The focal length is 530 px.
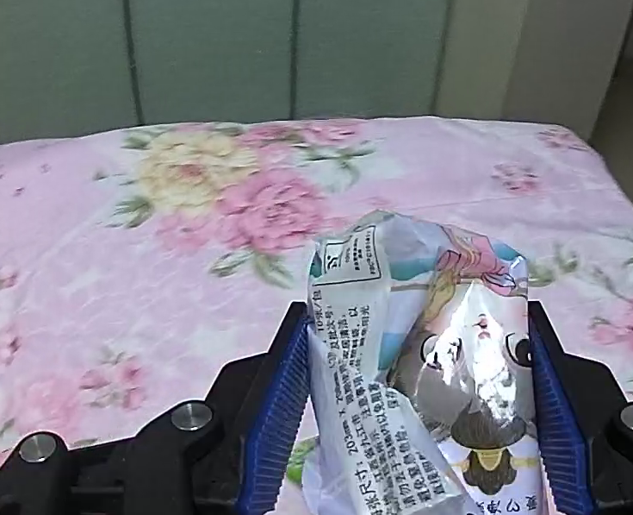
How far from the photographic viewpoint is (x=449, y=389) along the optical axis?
9.6cm

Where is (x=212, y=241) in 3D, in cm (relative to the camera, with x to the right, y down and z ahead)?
(-7.3, -1.0, 36.5)

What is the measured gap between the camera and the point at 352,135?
0.453 m

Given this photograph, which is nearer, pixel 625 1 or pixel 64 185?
pixel 64 185

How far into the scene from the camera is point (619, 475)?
0.206 feet

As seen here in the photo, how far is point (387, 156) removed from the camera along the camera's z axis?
17.17 inches

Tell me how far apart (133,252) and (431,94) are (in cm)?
113.9

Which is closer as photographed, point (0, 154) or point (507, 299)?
point (507, 299)

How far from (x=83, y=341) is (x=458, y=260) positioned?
0.887 feet

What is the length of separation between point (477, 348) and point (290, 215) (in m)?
0.295

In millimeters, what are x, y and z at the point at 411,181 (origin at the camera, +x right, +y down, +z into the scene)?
(75, -60, 416)

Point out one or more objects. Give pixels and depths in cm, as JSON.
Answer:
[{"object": "crumpled wrapper", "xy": [425, 381], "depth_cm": 9.7}]

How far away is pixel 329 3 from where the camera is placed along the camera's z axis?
3.495 ft

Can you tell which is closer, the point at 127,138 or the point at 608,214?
the point at 608,214

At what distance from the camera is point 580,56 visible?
100.3 centimetres

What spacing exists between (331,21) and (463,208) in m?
0.860

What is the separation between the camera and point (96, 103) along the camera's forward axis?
1.082 meters

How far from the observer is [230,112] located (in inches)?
47.23
